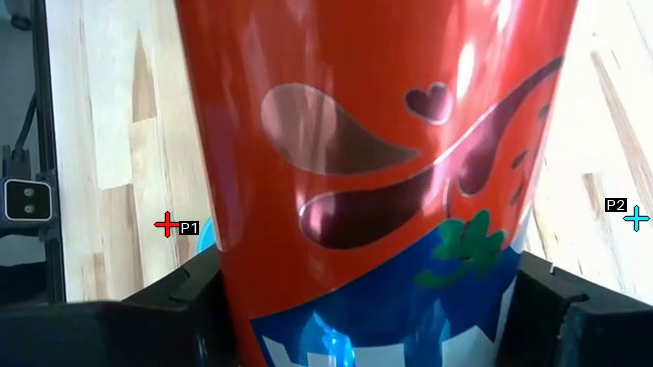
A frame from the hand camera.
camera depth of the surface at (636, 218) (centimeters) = 28.9
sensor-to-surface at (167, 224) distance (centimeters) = 35.4
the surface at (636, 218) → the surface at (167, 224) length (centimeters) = 45.1
